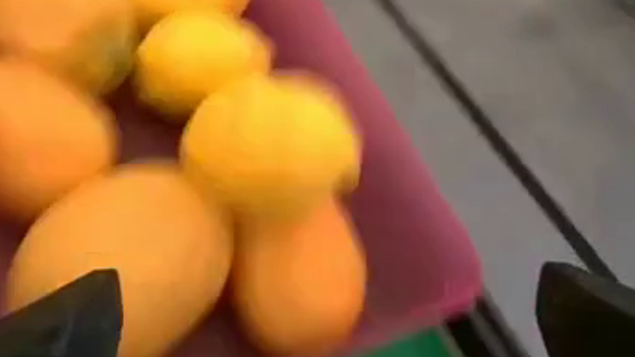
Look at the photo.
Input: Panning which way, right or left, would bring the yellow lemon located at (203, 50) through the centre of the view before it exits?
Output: Left.
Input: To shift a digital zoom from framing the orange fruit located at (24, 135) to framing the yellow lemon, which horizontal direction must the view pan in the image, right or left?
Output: Right.
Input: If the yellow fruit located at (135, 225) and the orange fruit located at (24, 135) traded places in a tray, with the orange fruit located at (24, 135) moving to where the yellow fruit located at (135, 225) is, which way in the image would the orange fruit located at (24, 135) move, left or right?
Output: Right.
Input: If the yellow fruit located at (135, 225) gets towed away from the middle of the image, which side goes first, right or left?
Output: Left.
